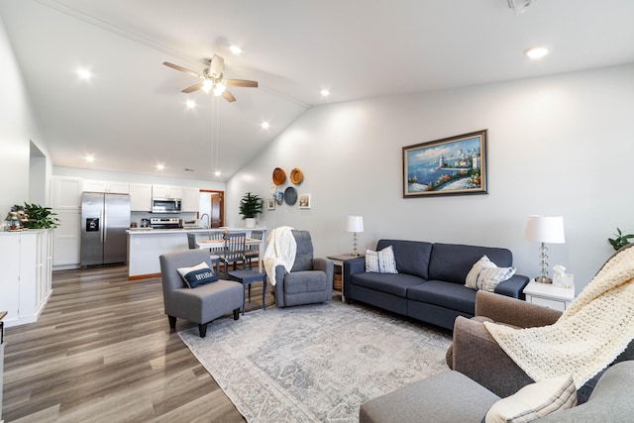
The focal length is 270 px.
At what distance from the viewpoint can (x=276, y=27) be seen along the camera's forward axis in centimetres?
272

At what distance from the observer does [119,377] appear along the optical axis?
2.08m

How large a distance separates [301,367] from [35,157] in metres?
6.43

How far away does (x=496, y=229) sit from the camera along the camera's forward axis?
10.6ft

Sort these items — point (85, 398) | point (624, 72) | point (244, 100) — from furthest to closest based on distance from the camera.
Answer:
point (244, 100)
point (624, 72)
point (85, 398)

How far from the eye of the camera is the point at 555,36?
2.23 metres

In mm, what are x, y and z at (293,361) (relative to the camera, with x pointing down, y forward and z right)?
(1304, 2334, -203)

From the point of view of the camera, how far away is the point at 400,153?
13.5 feet

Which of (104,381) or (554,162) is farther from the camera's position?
(554,162)

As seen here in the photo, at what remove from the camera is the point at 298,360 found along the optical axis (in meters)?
2.35

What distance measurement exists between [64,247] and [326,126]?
21.0 ft

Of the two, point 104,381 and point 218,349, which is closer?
point 104,381

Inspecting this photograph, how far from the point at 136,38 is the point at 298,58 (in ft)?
6.81

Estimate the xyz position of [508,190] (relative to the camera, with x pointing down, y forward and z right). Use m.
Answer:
(-0.24, 3.15, 2.25)

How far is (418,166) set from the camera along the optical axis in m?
3.90

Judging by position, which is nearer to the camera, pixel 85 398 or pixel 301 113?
pixel 85 398

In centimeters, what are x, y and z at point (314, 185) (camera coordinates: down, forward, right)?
(-52, 543, -5)

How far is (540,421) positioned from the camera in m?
0.54

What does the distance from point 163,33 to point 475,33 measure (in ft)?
11.1

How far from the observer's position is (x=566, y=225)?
279 cm

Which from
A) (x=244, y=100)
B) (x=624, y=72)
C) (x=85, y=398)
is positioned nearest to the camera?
(x=85, y=398)

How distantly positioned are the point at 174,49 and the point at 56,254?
5.46 metres

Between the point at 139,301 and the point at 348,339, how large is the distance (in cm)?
309
